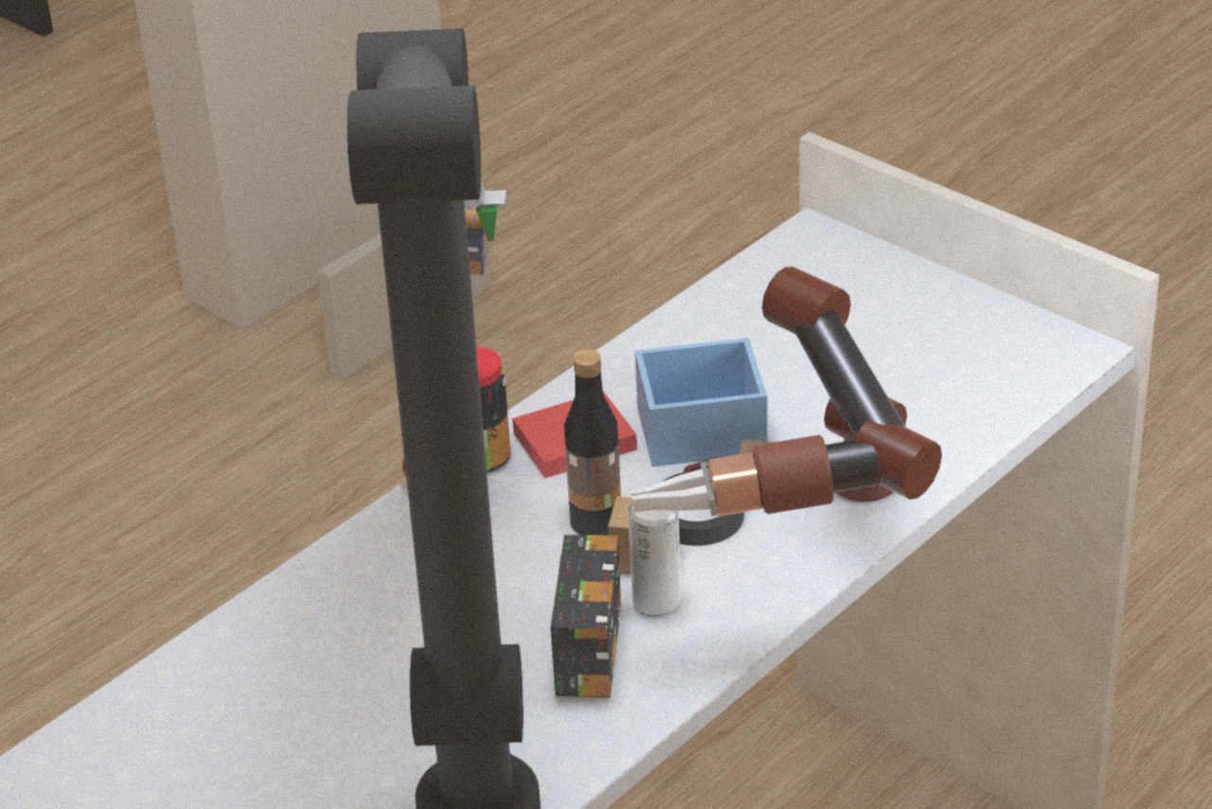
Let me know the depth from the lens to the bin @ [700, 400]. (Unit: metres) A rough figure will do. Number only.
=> 3.0
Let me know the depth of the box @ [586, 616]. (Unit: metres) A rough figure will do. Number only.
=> 2.7
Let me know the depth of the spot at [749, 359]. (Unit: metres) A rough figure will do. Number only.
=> 3.0
